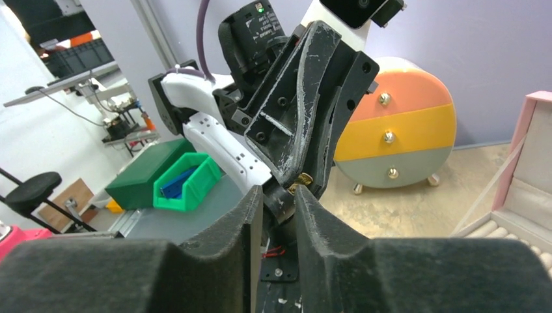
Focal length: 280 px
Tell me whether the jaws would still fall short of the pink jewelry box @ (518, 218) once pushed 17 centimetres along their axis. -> nope
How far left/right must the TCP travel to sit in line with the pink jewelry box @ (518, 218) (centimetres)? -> right by 32.1
